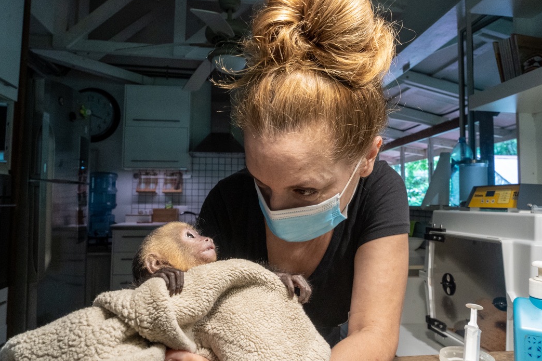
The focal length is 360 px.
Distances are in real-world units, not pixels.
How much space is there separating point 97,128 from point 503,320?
5262 mm

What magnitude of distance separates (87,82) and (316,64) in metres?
5.52

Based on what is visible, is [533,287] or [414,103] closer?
[533,287]

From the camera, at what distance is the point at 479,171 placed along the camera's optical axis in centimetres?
203

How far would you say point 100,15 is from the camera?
3.72 meters

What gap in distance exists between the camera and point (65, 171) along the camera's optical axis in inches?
130

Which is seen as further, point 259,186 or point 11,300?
point 11,300

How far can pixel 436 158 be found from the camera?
436 centimetres

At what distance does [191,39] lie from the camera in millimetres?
4233

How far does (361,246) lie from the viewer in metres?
0.87

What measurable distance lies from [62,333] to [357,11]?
0.72 m

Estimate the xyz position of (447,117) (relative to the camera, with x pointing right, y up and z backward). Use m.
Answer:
(2.45, 0.88, -4.97)

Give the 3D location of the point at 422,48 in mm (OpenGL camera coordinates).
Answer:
(1187, 1036, -2808)

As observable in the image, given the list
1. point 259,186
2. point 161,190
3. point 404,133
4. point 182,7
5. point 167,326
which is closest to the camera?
point 167,326

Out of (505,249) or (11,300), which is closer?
(505,249)

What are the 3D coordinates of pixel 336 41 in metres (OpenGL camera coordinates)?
(0.13, 0.27, -0.69)

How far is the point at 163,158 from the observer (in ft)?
15.7

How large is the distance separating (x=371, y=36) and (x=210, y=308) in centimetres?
61

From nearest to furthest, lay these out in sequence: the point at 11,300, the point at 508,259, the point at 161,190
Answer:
the point at 508,259 < the point at 11,300 < the point at 161,190

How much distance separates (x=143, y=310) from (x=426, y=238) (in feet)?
4.19

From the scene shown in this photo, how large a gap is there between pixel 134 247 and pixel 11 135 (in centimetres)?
189

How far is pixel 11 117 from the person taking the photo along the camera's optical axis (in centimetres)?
272

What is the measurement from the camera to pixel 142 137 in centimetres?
479
